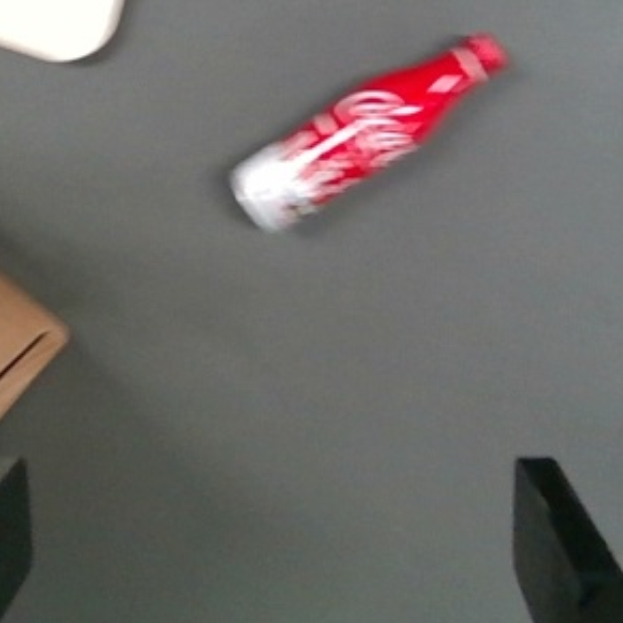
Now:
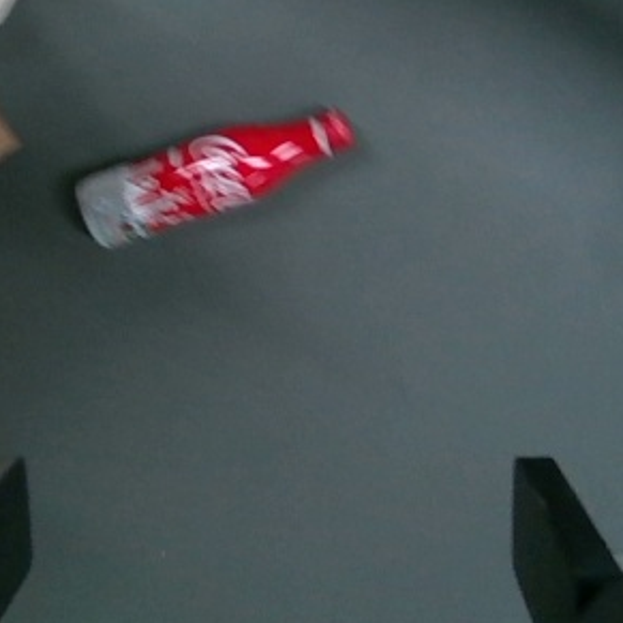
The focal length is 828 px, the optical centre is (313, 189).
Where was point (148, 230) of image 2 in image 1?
[315, 204]
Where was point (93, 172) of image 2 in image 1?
[242, 161]
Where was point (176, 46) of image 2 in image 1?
[295, 10]
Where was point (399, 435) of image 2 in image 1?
[615, 356]
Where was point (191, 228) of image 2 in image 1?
[358, 191]
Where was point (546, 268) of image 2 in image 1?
out of view
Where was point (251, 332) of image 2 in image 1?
[439, 285]
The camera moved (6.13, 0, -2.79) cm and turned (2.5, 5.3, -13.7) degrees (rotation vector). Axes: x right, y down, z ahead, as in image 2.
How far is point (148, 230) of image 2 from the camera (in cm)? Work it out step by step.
In image 1: (315, 204)
Lens distortion: small
Without the rotation = (315, 204) rotated by (-2.5, -5.3, 13.7) degrees = (231, 231)
Shift in x = 231 - 148 = 83 px
Pixels from centre = 231 - 313 = -82 px
Depth = (focal length × move right - pixels from centre × move ahead) / shift = (828 × 6.13 - (-82) × (-2.79)) / 83 = (5075.64 - 228.78) / 83 = 4846.86 / 83 = 58.4 cm
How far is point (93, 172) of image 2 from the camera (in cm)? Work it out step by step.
In image 1: (242, 161)
Lens distortion: small
Without the rotation = (242, 161) rotated by (-2.5, -5.3, 13.7) degrees = (169, 171)
Shift in x = 169 - 93 = 76 px
Pixels from centre = 169 - 313 = -144 px
Depth = (focal length × move right - pixels from centre × move ahead) / shift = (828 × 6.13 - (-144) × (-2.79)) / 76 = (5075.64 - 401.76) / 76 = 4673.88 / 76 = 61.5 cm
